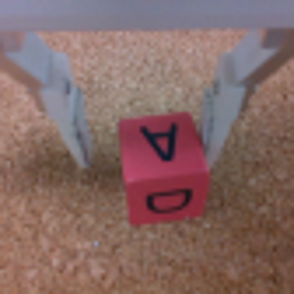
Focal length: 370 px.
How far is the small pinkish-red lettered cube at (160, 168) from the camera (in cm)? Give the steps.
Real size ≈ 3.6 cm
Opposite edges: (123, 173), (203, 163)
Size in the image = √((203 - 123)² + (173 - 163)²) = 81 px
Depth = focal length × real size / size in the image = 370 × 3.6 / 81 = 16.4 cm
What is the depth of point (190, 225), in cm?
17.8
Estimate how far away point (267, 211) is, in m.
0.182
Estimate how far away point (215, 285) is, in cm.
16.2
